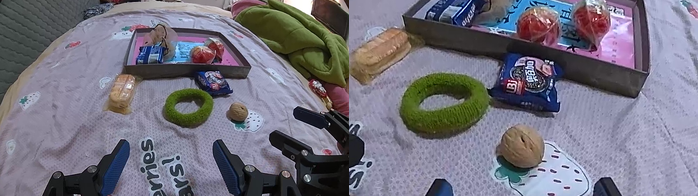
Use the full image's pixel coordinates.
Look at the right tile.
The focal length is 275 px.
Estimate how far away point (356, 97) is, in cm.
24.3
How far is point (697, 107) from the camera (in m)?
0.28
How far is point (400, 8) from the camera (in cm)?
37.0
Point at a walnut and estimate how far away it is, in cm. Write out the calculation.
Pixel: (522, 146)
Edge pixels: (501, 138), (543, 156)
Size in pixels = √((543 - 501)² + (156 - 138)²) = 46 px
Actual size ≈ 3.5 cm
Depth = focal length · actual size / size in pixels = 275 · 3.5 / 46 = 20.9 cm
